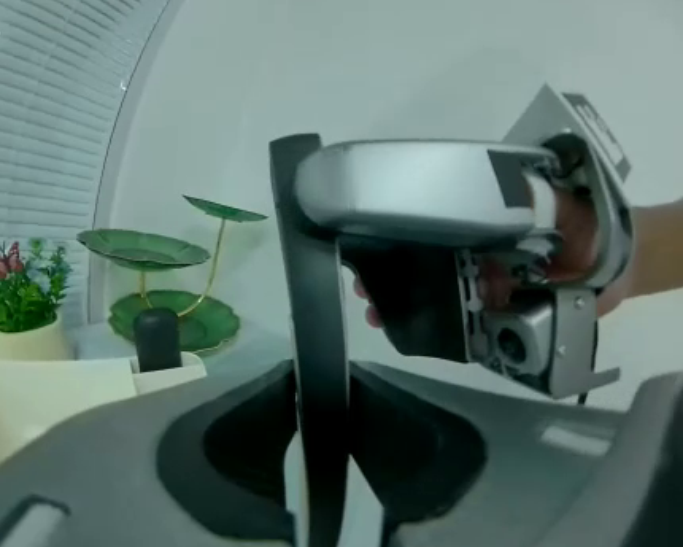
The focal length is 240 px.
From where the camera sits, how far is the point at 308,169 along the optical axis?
0.065 m

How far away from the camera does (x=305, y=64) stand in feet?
1.529

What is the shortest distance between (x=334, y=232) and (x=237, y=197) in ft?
1.866

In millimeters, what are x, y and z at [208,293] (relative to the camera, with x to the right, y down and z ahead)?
(-359, 60, 598)

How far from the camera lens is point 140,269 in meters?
0.253

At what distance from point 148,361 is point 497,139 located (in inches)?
25.18

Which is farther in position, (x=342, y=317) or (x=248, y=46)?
(x=248, y=46)

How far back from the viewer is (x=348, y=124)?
463 millimetres

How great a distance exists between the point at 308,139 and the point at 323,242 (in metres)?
0.038

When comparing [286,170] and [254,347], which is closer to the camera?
[286,170]

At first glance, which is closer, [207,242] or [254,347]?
[254,347]

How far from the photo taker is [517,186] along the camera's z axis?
6.5 centimetres

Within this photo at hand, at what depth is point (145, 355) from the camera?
0.182 m

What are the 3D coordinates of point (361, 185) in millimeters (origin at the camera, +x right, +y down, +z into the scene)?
(6, -24, 62)

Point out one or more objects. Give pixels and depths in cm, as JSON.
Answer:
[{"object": "remote", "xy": [310, 323], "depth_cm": 9.2}]

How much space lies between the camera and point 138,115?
293 millimetres

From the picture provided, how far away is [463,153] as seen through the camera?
0.064 metres

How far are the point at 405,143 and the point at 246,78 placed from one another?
2.257ft
